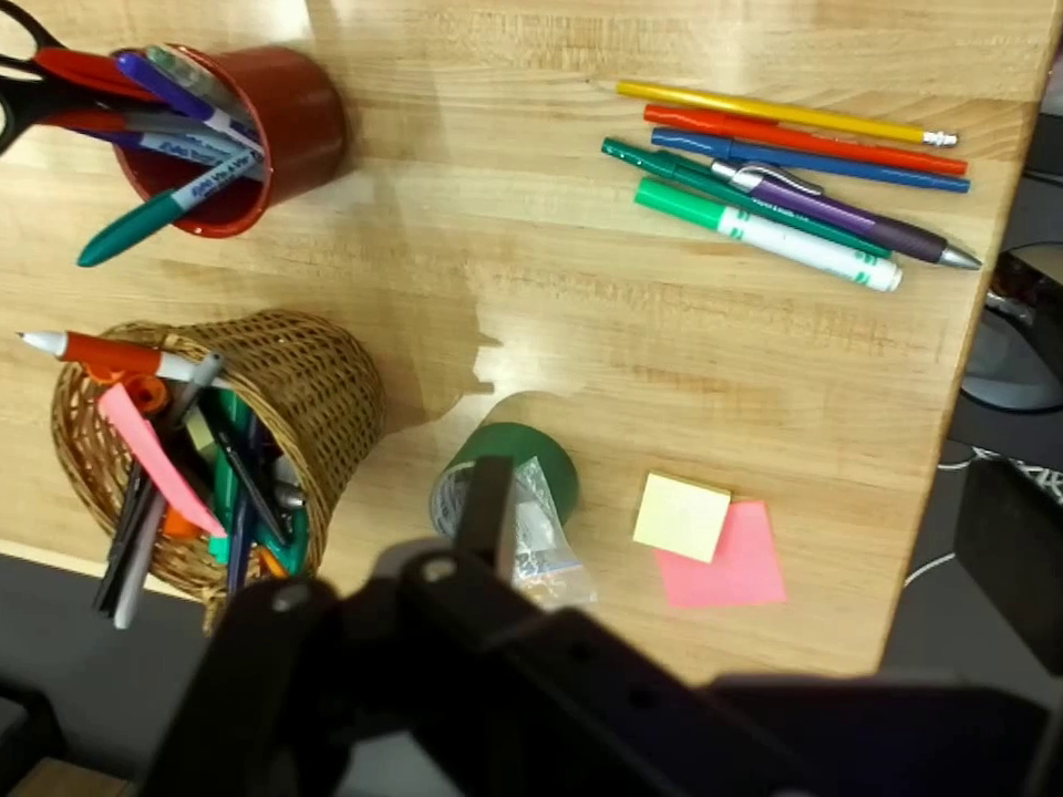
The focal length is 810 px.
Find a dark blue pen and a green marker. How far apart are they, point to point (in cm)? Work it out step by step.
Dark blue pen: pixel (720, 147), depth ≈ 39.4 cm
Green marker: pixel (671, 167), depth ≈ 40.5 cm
Offset across the image ≈ 2.3 cm
Depth offset = 40.5 - 39.4 = 1.1 cm
Total distance = √(offset across the image² + depth offset²) = √(2.3² + 1.1²) = 2.5 cm
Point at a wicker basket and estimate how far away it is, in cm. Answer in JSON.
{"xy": [302, 374], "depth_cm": 45.0}
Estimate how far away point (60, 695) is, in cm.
261.8
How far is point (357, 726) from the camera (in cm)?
11.2
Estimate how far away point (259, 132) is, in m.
0.377
